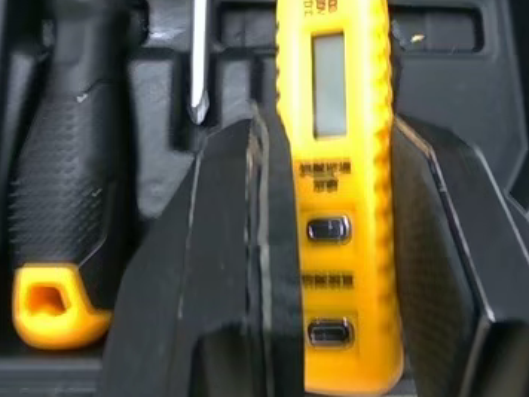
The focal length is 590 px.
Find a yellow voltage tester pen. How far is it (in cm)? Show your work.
Position in the image: (330, 143)
Edges: (275, 85), (392, 81)
Size in the image = sqrt((392 - 275)^2 + (85 - 81)^2) = 117 px
True size ≈ 1.9 cm
Depth = focal length * true size / size in the image = 590 * 1.9 / 117 = 9.6 cm
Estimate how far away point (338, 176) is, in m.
0.086
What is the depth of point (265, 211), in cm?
6.8
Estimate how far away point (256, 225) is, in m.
0.066
